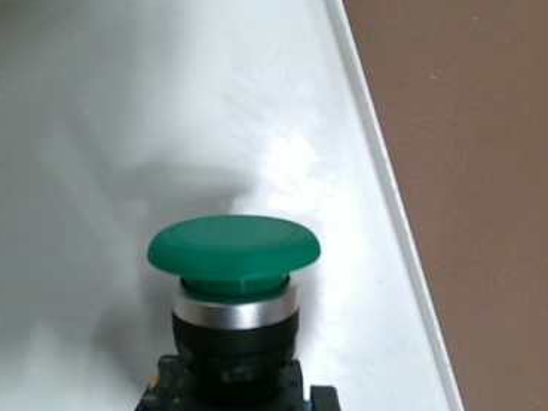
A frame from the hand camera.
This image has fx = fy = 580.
Input: Note to self: check how much farther the surface at (314,180) is from the camera than the button located at (233,251). [m] Answer in a sentence.
Output: Relative to the camera, the surface at (314,180) is deeper than the button located at (233,251) by 0.113 metres.
Input: Let me know the depth of the tray floor located at (27,180). [m] Answer in a sentence.
Output: The distance between the lens and the tray floor located at (27,180) is 0.219 metres.
Input: does the surface at (69,221) exceed 0.35 metres in distance from the camera
(yes/no)
Output: No
Input: closest to cam between the surface at (287,195) and the surface at (230,303)? Answer in a sentence.
Output: Between the surface at (287,195) and the surface at (230,303), the lens is nearest to the surface at (230,303).
Input: distance camera the surface at (508,402)
[m] Answer in a sentence.
Output: Looking through the camera, the surface at (508,402) is about 0.293 metres away.
